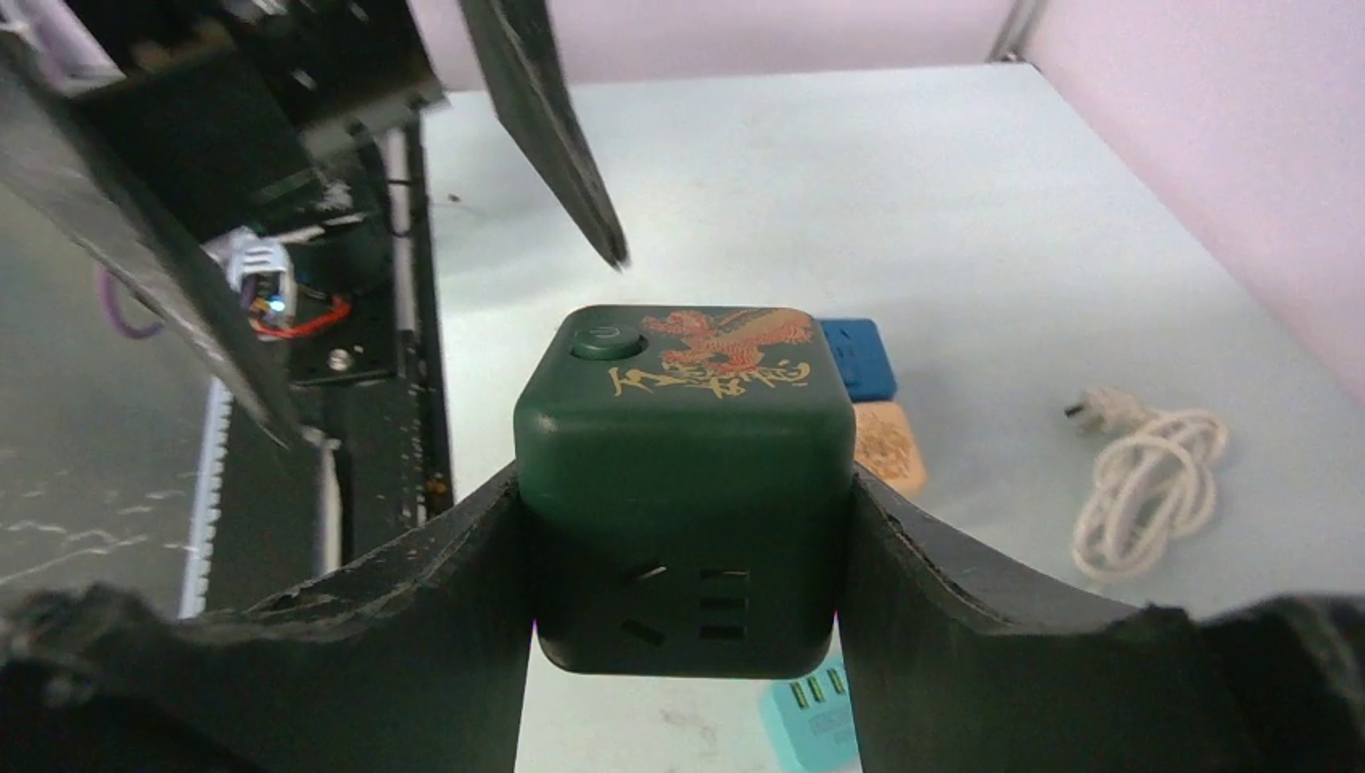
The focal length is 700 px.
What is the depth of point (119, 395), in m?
0.447
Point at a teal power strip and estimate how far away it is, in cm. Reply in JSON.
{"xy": [808, 707], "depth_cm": 35.5}
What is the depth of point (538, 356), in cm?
50.4
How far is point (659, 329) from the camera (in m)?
0.137
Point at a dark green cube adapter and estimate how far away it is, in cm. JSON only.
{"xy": [684, 409], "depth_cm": 10.9}
